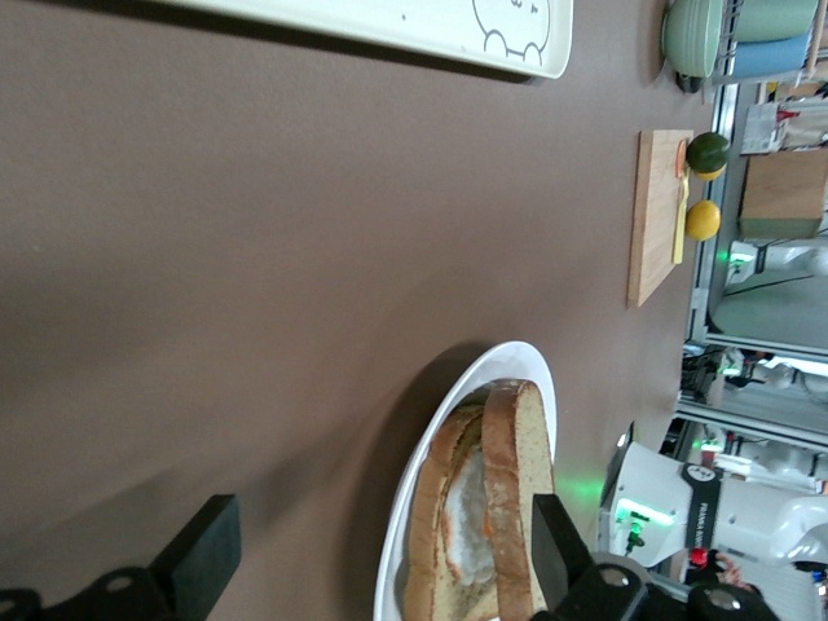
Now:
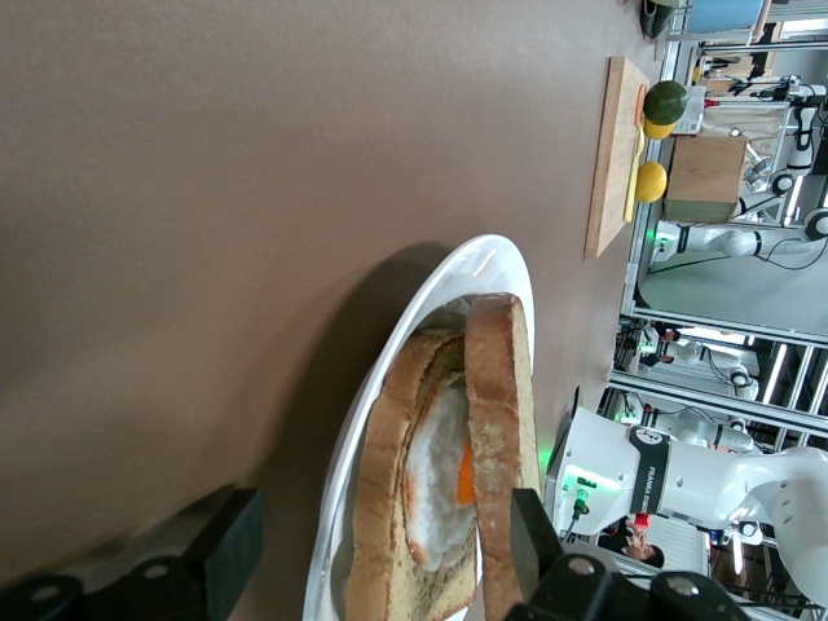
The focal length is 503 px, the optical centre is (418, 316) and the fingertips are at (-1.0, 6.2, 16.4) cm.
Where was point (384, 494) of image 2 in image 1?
[428, 528]
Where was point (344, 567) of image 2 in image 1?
[403, 578]
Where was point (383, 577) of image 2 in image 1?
[429, 586]
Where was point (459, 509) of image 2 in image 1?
[486, 540]
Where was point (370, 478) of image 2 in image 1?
[420, 516]
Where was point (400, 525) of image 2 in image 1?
[441, 550]
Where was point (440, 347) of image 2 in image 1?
[469, 422]
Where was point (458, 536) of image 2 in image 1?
[489, 560]
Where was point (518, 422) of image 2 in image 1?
[517, 481]
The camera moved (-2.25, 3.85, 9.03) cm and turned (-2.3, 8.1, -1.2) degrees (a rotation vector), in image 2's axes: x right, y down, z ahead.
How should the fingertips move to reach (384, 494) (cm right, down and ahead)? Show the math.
In image 1: (428, 528)
Lens distortion: small
With the camera's turn undone = (428, 528) rotated by (2.3, -8.1, 1.2) degrees = (353, 506)
Parallax in x = 353 - 384 = -31 px
Pixels from centre = 353 - 418 = -65 px
Depth = (focal length · move right - pixels from centre · move ahead) / parallax = (503 · (-2.25) - (-65) · 9.03) / (-31) = (-1131.75 - (-586.95)) / (-31) = -544.8 / (-31) = 17.6 cm
Right of the camera = (x - centre x) · depth / focal length = (384 - 418) · 17.6 / 503 = -1.2 cm
Down from the camera = (y - centre y) · depth / focal length = (494 - 316) · 17.6 / 503 = 6.2 cm
From the fingertips = (right, down, depth) - fingertips = (-1.2, 6.2, 17.6) - (-1.0, 6.2, 16.4) = (-0.2, 0.0, 1.2) cm
Would the fingertips close on that exact spot? maybe
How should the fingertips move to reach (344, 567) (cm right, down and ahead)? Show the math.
In image 1: (403, 578)
Lens distortion: small
With the camera's turn undone = (403, 578) rotated by (2.3, -8.1, 1.2) degrees = (327, 555)
Parallax in x = 327 - 344 = -17 px
Pixels from centre = 327 - 418 = -91 px
Depth = (focal length · move right - pixels from centre · move ahead) / parallax = (503 · (-2.25) - (-91) · 9.03) / (-17) = (-1131.75 - (-821.73)) / (-17) = -310.02 / (-17) = 18.2 cm
Right of the camera = (x - centre x) · depth / focal length = (344 - 418) · 18.2 / 503 = -2.7 cm
Down from the camera = (y - centre y) · depth / focal length = (567 - 316) · 18.2 / 503 = 9.1 cm
From the fingertips = (right, down, depth) - fingertips = (-2.7, 9.1, 18.2) - (-1.0, 6.2, 16.4) = (-1.7, 2.9, 1.8) cm
Would the fingertips close on that exact spot? no
